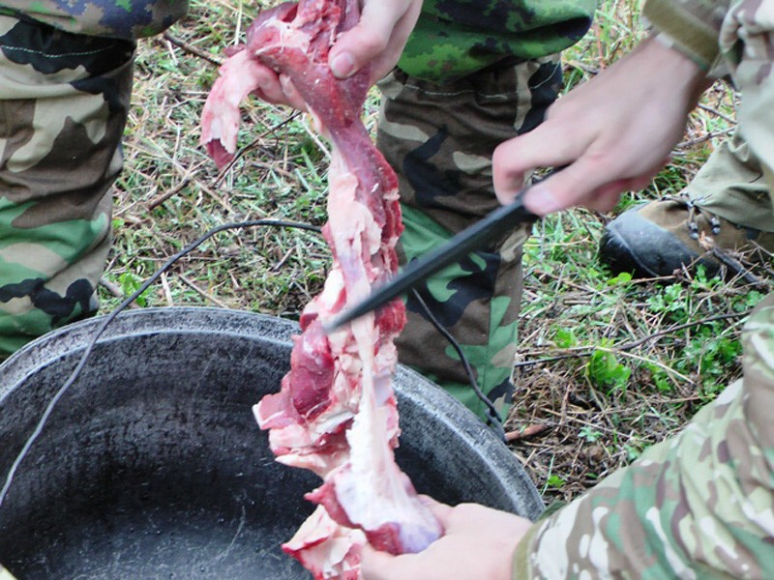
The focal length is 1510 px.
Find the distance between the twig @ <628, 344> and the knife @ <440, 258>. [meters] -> My estimate is 0.70m.
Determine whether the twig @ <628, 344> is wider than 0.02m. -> No.
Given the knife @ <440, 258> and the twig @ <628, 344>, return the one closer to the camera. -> The nearer one is the knife.
